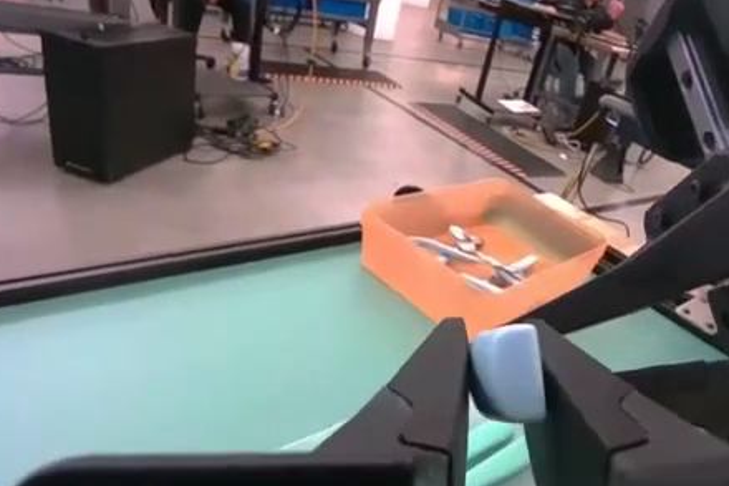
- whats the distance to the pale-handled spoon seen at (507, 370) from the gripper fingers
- Approximately 24 millimeters.
